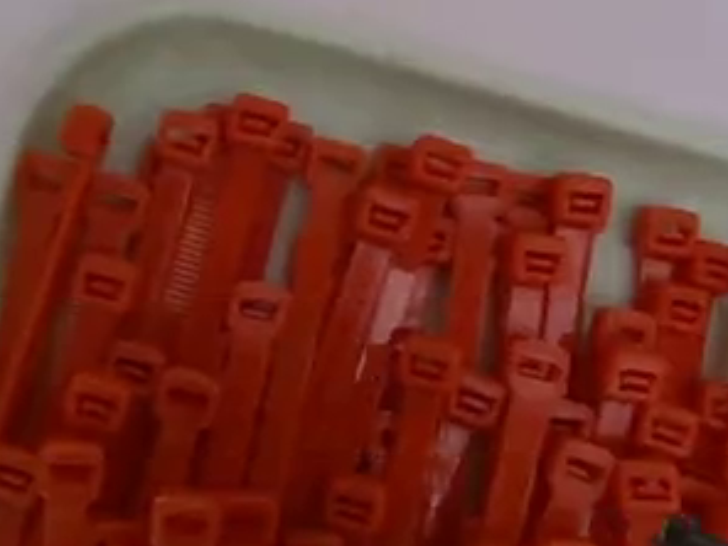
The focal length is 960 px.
The real-world distance between the spot at pixel (318, 500) and the spot at pixel (448, 138) is approximately 2.5 inches.
From the lens, the spot at pixel (448, 138) is about 6.4 inches away.
Relative to the camera, the spot at pixel (318, 500) sits at a depth of 6.0 inches.
The distance from the camera to the spot at pixel (355, 470) comes out to 6.0 inches.
Measured in 3D, the distance from the spot at pixel (77, 365) to the spot at pixel (33, 352) is 0.3 inches.
The camera sees the spot at pixel (77, 365) at a depth of 5.7 inches.
The range from the camera to the spot at pixel (33, 352) is 5.6 inches.
